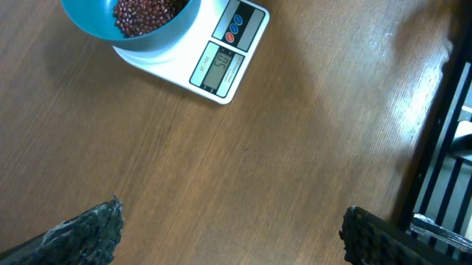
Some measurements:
The up/down move of the end effector in its own frame that lines it up with the bowl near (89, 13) is 0.076 m up.
From the hand's current position, the scale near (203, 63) is to the left.
Aiming the end effector at the display requires, in the camera image, a move up.
In the gripper's forward direction, the gap from the tips to the bowl measures 0.261 m.
